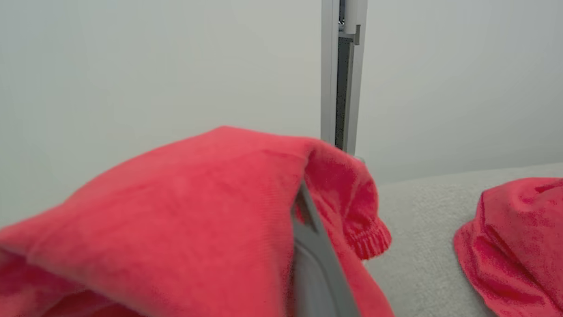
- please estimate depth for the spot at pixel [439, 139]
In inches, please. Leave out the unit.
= 28.1
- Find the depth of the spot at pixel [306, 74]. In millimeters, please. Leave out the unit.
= 597
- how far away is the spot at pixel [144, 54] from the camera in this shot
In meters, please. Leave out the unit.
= 0.539
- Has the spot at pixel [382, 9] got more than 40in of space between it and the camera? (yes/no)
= No
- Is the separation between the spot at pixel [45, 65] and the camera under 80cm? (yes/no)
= Yes
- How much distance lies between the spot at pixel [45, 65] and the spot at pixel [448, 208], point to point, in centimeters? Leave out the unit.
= 61.0
